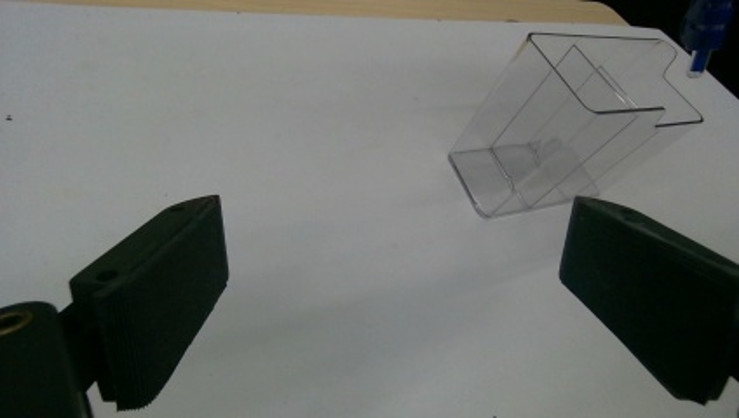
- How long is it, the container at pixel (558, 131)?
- 16.1 cm.
